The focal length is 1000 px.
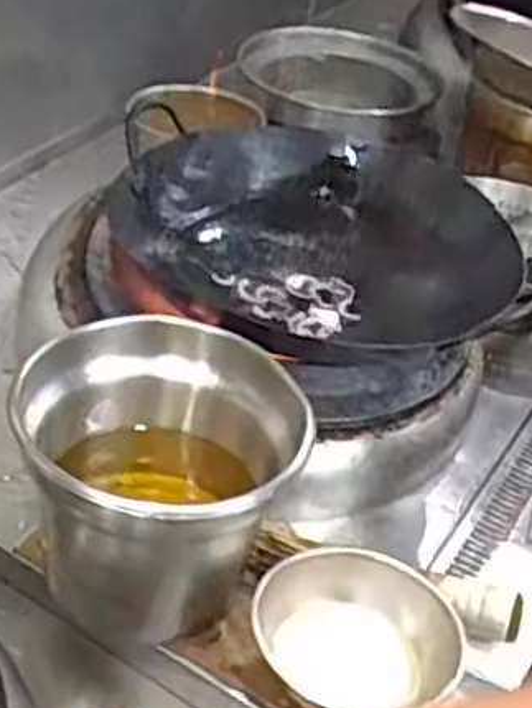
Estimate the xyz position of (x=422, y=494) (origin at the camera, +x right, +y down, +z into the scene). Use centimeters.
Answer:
(17.0, 15.5, 110.8)

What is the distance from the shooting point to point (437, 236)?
3.785ft

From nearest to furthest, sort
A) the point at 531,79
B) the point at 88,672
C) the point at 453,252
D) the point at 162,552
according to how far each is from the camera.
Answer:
the point at 162,552
the point at 88,672
the point at 453,252
the point at 531,79

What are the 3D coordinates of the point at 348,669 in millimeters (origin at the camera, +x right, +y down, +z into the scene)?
(65, 246, 771)

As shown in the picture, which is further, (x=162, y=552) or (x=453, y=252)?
(x=453, y=252)

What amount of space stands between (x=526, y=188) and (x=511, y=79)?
0.15 meters

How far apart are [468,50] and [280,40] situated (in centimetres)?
41.4

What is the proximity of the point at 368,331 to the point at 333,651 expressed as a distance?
44.2 centimetres

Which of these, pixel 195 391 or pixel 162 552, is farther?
pixel 195 391

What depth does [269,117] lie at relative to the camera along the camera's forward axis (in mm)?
1466

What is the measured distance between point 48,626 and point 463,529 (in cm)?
46.2

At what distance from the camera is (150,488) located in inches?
35.76

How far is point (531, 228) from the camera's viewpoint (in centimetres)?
135.1

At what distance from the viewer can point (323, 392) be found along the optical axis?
1032 mm

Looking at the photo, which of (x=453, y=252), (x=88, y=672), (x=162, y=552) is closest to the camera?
(x=162, y=552)

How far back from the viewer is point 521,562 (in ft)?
3.22

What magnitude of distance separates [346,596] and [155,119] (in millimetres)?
653

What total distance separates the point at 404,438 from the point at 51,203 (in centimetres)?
67.2

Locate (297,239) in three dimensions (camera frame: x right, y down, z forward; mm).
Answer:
(35, -132, 1206)

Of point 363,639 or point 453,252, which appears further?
point 453,252

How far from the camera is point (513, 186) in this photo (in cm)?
143.1

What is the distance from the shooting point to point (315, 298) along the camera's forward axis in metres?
1.17

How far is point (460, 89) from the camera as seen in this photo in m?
1.68
